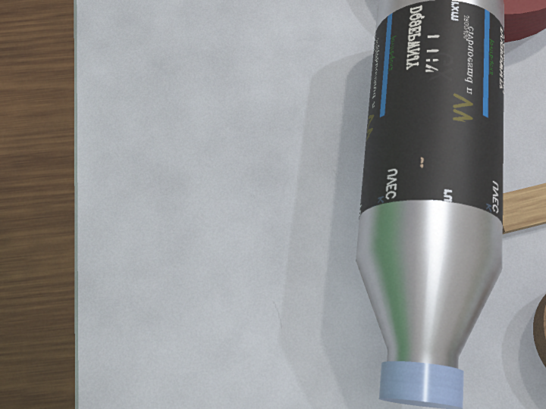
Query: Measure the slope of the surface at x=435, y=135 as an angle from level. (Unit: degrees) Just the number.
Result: 10
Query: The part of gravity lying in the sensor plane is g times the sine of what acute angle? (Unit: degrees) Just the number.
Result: 19
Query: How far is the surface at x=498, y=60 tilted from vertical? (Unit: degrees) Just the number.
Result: 38
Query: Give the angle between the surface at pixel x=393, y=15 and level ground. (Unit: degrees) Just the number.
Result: 55
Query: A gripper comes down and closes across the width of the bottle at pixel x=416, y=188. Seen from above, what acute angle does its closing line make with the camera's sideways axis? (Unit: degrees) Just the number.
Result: 7
